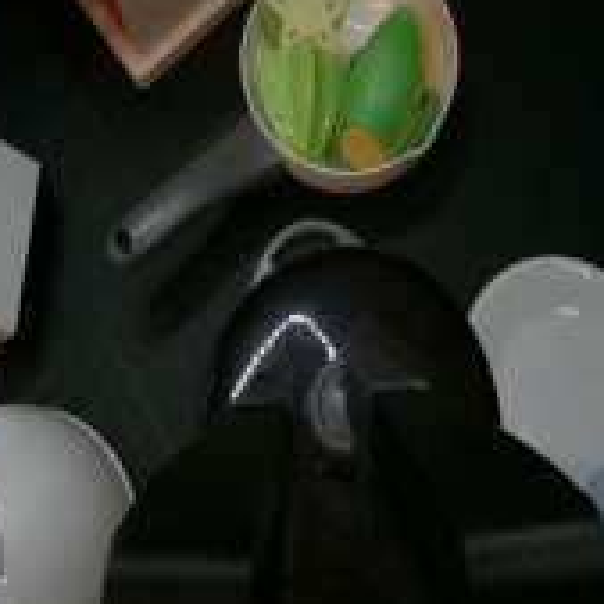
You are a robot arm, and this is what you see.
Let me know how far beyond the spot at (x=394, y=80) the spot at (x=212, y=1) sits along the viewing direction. 0.063 m.
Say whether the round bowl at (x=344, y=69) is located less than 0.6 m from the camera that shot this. Yes.
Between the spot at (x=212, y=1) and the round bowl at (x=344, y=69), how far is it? 0.099 m.
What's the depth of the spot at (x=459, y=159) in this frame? 0.304 m.
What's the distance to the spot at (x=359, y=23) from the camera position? 0.327 m.
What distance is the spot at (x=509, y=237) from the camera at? 0.287 m.
